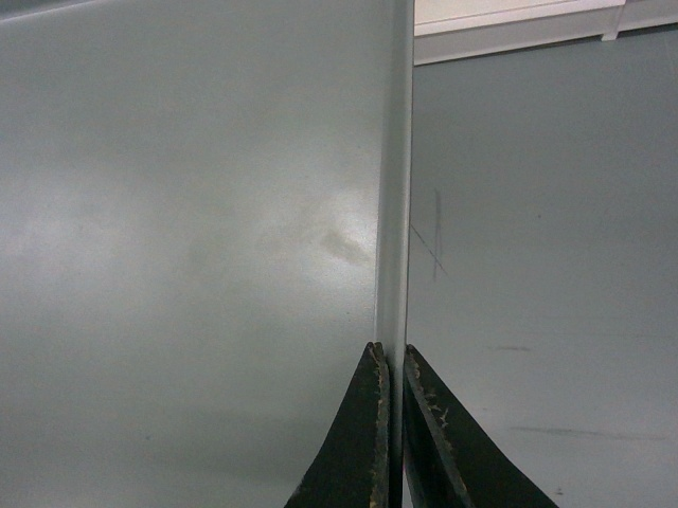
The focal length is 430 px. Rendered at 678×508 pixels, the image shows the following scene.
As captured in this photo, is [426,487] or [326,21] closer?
[426,487]

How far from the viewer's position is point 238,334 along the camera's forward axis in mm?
116

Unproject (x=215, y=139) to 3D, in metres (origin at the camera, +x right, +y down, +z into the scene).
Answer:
(-0.042, -0.040, 0.136)

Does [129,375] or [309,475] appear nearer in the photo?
[309,475]

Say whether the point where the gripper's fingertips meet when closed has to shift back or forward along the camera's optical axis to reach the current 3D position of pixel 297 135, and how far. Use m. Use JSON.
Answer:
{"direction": "forward", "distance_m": 0.028}

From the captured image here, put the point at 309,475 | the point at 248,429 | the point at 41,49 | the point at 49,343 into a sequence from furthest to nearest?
1. the point at 41,49
2. the point at 49,343
3. the point at 248,429
4. the point at 309,475

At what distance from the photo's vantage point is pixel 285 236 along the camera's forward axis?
0.121 metres

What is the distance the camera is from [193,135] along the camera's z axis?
0.456 ft

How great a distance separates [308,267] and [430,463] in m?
0.062

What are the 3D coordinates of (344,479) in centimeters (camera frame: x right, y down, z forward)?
(0.0, 3.2, 6.1)

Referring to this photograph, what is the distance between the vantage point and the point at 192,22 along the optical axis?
0.161 metres

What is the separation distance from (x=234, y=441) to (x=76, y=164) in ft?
0.364

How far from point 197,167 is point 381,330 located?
7.9cm

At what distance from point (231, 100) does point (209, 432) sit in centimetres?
10.2

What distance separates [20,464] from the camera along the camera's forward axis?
0.134 meters

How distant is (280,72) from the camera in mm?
137

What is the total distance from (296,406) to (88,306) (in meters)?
0.076

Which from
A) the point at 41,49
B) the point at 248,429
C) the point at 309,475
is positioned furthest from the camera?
the point at 41,49

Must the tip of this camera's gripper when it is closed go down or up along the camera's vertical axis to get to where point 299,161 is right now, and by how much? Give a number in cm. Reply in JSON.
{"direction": "up", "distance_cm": 5.3}

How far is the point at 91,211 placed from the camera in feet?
0.459

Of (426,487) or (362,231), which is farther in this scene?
(362,231)

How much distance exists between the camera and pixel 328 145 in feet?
0.412

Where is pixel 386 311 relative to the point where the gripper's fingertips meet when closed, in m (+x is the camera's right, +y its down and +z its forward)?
(0.001, -0.011, 0.004)

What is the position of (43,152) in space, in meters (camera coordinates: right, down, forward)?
(-0.112, -0.041, 0.156)

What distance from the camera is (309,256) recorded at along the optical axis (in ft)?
0.386

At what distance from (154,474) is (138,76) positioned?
0.442ft

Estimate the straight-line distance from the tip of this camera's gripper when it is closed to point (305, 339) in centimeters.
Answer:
2.2
